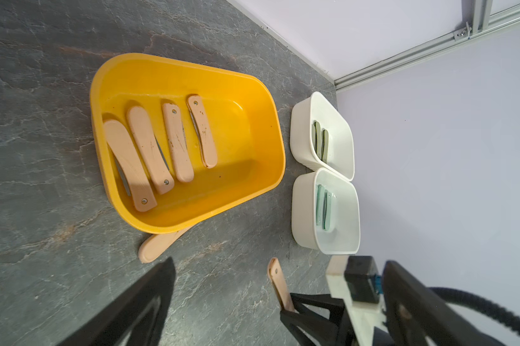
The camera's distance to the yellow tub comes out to 23.0cm.
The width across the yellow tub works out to 16.5cm.
